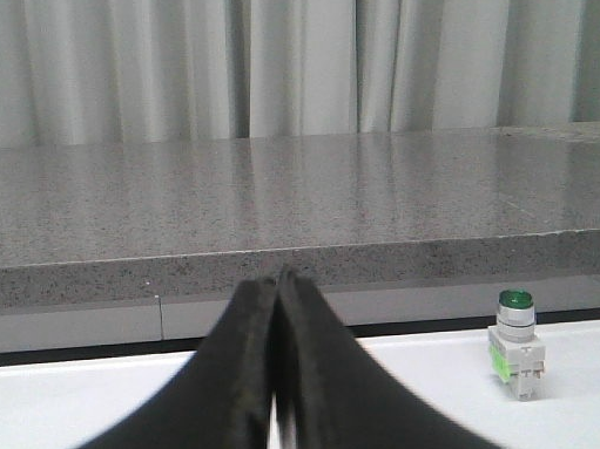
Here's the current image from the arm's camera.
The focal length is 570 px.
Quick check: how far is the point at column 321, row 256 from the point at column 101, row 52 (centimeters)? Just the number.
74.7
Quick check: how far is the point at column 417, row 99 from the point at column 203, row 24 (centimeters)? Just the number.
44.9
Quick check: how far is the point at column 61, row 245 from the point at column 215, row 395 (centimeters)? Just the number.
51.1
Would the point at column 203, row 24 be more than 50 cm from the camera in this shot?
yep
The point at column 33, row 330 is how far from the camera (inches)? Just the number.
20.5
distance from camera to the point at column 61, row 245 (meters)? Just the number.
0.540
